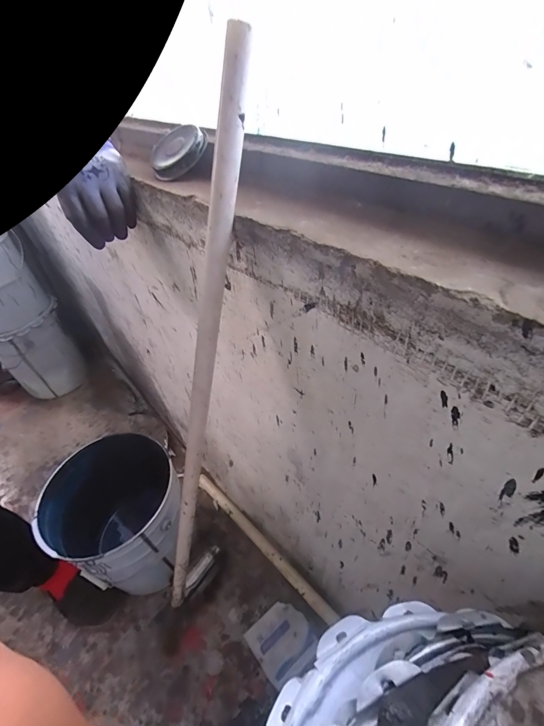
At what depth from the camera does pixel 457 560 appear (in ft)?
1.15

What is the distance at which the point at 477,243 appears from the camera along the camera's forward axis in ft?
0.83

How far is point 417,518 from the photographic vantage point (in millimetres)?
364

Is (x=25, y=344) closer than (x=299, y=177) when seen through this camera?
No

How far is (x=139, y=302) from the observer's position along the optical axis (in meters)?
0.72

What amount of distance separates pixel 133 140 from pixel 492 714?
769 millimetres

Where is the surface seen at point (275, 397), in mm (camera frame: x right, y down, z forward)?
(5, 51, 476)

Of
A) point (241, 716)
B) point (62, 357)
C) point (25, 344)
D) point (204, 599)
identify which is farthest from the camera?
point (62, 357)

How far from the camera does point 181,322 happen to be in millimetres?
593

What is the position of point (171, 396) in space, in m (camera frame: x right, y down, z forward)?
(-0.301, 0.100, 0.967)

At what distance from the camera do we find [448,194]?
254mm

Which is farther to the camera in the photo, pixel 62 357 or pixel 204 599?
pixel 62 357

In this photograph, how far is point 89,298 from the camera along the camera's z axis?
1148 millimetres

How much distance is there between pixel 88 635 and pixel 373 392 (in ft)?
3.23

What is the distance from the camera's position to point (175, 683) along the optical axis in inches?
29.66

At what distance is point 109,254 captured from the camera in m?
0.69

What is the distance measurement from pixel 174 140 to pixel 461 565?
0.62m

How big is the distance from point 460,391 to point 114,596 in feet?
3.43

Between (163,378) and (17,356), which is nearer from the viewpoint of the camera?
(163,378)

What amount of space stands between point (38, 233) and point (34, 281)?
17.5 centimetres

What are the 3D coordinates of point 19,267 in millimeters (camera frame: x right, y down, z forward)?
(-869, -329, 1110)

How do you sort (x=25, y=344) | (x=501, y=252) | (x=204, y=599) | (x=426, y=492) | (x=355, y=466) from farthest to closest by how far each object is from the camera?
(x=25, y=344), (x=204, y=599), (x=355, y=466), (x=426, y=492), (x=501, y=252)

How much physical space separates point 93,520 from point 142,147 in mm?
937
